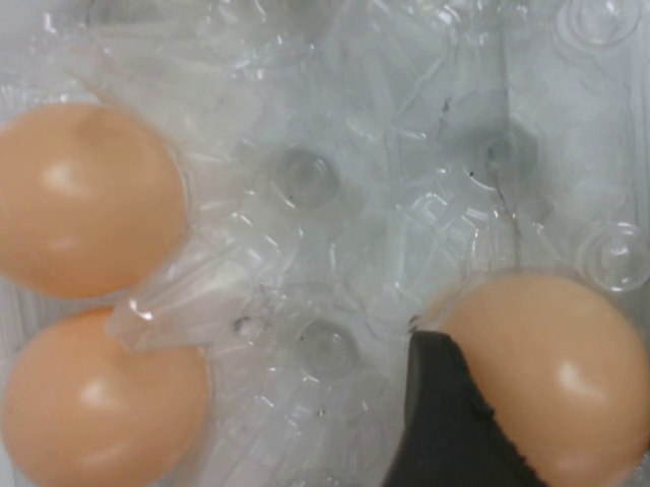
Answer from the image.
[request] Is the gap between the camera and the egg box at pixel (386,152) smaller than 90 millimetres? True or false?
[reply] False.
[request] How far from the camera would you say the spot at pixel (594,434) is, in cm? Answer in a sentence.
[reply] The spot at pixel (594,434) lies at roughly 11.5 centimetres from the camera.
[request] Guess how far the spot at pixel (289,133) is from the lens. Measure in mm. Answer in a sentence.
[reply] Along the camera's viewing axis, the spot at pixel (289,133) is 165 millimetres out.
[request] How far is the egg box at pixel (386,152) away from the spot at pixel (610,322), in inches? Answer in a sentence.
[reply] As the crow flies, the egg box at pixel (386,152) to the spot at pixel (610,322) is 2.7 inches.
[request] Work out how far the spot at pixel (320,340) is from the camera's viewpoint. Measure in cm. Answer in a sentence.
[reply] Along the camera's viewing axis, the spot at pixel (320,340) is 17.2 centimetres out.
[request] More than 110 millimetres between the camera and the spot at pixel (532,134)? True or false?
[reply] True.
